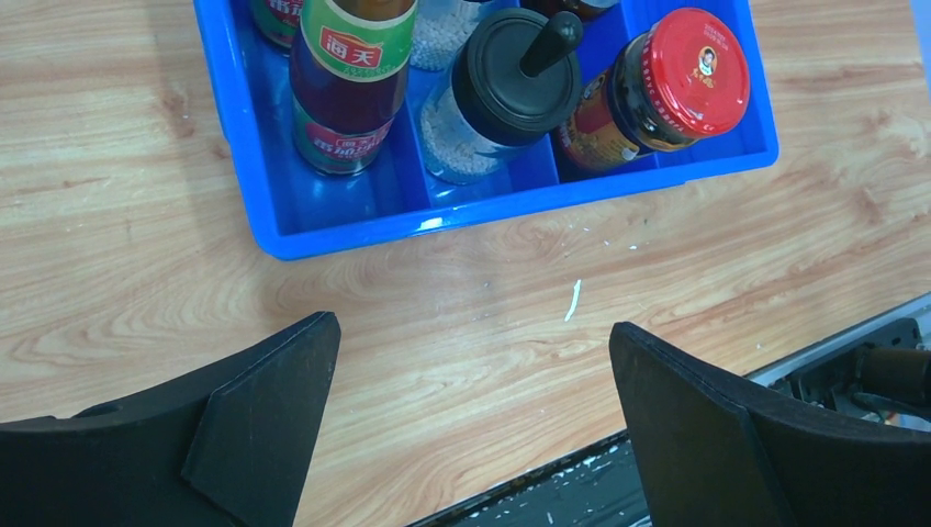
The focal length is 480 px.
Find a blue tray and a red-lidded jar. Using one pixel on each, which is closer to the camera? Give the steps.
Blue tray: pixel (318, 214), depth ≈ 29.6 cm
Red-lidded jar: pixel (668, 99), depth ≈ 22.5 cm
Compare the depths: 22.5 < 29.6
Closer to the camera: red-lidded jar
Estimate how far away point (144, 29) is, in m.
0.270
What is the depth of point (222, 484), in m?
0.085
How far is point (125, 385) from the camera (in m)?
0.257
